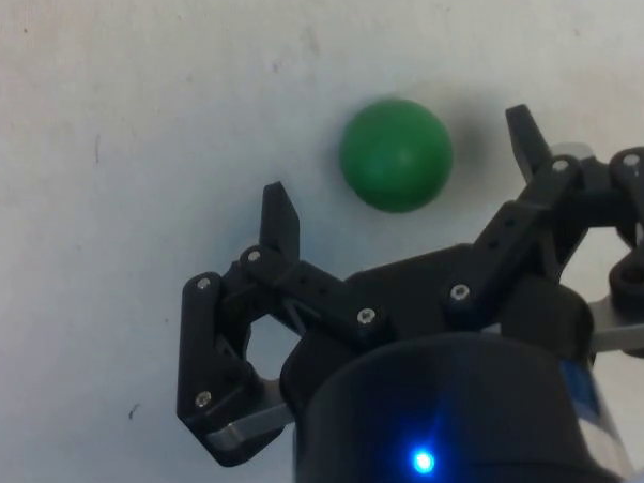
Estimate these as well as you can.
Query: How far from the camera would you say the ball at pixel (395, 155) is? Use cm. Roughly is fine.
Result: The distance from the camera to the ball at pixel (395, 155) is 24 cm.
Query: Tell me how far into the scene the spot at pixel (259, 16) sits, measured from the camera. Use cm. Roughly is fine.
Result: The estimated depth of the spot at pixel (259, 16) from the camera is 24 cm.
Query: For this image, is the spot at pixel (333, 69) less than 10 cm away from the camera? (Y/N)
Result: N
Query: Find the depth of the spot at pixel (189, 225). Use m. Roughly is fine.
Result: The camera sees the spot at pixel (189, 225) at a depth of 0.30 m.
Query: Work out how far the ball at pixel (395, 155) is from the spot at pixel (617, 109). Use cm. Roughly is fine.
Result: The actual distance between the ball at pixel (395, 155) and the spot at pixel (617, 109) is close to 10 cm.
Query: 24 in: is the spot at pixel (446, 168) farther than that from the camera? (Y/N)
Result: N
